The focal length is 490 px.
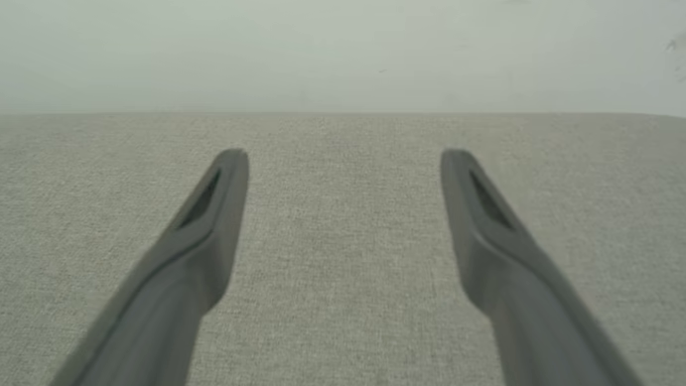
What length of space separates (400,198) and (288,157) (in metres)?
0.107

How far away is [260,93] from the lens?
2.143 feet

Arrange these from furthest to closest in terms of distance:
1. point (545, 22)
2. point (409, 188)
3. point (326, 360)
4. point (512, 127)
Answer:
point (545, 22), point (512, 127), point (409, 188), point (326, 360)

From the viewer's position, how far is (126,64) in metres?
0.643

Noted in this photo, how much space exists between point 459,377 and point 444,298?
0.153ft

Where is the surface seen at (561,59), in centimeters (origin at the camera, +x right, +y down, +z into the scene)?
(27.2, -16.8, 58.8)

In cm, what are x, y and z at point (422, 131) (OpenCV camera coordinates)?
(7.2, -5.7, 43.9)

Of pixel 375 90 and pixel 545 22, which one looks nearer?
pixel 545 22

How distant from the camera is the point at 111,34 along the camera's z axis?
618 mm

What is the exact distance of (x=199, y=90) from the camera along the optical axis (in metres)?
0.657

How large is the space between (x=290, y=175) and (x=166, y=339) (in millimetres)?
311

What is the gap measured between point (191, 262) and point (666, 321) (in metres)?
0.281

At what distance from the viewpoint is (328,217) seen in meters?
0.336

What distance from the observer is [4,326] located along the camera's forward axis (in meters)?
0.277

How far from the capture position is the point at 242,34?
1.979 feet

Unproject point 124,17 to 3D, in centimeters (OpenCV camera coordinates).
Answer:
(-28.5, -22.9, 60.2)

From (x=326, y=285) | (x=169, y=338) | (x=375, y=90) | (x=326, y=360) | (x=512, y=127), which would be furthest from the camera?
(x=375, y=90)

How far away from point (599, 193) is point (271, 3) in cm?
42.5

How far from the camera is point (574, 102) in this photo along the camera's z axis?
24.46 inches

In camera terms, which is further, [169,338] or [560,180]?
[560,180]

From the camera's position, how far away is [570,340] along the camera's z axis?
68mm

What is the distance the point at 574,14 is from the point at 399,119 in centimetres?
27.7

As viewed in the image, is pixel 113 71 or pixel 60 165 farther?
pixel 113 71
